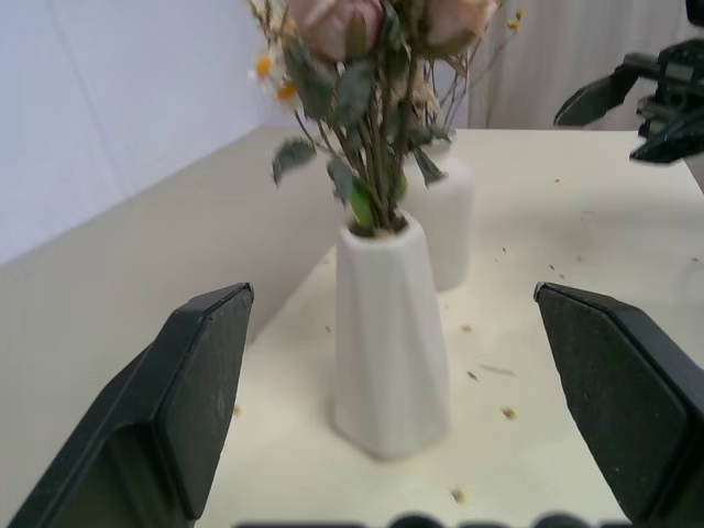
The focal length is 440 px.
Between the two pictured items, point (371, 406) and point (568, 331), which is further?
point (371, 406)

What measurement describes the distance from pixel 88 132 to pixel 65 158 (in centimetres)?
5.5

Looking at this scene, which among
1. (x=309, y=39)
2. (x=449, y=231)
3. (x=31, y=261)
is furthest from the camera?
(x=31, y=261)

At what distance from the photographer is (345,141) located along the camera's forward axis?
199mm

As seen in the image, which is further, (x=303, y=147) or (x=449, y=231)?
(x=449, y=231)

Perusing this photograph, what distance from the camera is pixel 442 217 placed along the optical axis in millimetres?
358

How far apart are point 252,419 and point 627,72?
14.12 inches

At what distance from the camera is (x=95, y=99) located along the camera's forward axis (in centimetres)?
61.9

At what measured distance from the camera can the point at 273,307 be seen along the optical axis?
0.41 m

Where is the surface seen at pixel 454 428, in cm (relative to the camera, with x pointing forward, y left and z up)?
(28.0, -6.7, -10.6)

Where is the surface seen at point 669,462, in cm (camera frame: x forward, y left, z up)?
(6.3, -4.7, -2.9)

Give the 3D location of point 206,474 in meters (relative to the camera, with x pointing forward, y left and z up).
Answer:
(0.073, 0.025, -0.036)

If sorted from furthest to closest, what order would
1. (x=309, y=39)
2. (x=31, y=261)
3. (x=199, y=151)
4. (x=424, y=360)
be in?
(x=199, y=151), (x=31, y=261), (x=424, y=360), (x=309, y=39)

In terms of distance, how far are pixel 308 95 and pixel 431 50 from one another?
0.06 m

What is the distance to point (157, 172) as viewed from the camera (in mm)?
738

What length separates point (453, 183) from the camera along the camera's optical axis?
348 mm

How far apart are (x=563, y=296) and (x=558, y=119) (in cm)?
27.2

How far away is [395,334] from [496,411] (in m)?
0.12

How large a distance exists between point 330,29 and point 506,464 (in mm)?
249

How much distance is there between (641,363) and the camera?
0.07 m

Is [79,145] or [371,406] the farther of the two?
[79,145]

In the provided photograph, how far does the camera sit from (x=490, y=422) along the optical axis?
0.28 m

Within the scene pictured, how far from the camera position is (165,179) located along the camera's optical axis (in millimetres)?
747
